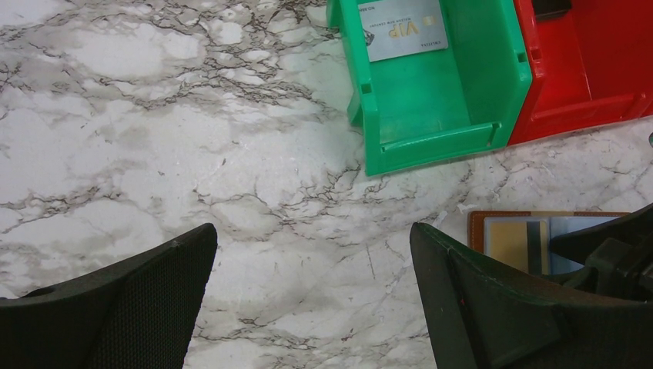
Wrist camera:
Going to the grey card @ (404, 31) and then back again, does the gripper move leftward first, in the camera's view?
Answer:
no
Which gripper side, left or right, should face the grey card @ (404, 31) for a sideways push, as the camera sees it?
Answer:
right
